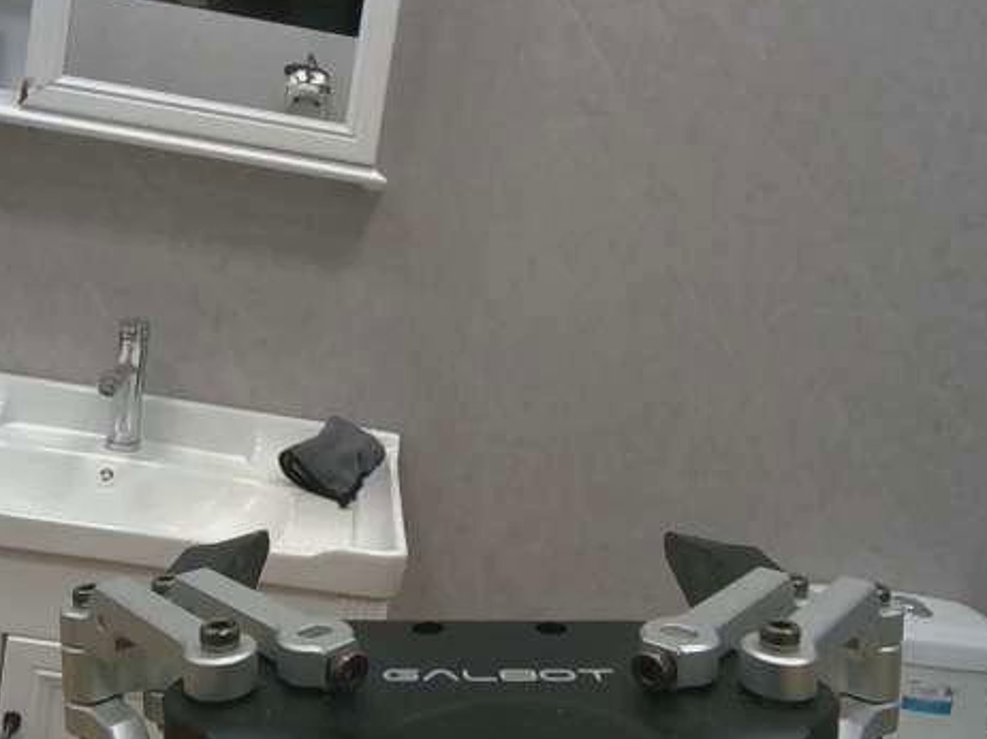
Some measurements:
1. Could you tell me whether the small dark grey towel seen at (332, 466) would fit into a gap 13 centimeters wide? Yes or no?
Yes
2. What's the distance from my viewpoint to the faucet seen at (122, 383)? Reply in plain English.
Roughly 107.2 centimeters.
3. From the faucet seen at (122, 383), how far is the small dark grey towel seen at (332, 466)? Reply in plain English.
Looks like 29.2 centimeters.
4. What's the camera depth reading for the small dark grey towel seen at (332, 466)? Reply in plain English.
108.0 centimeters, roughly.
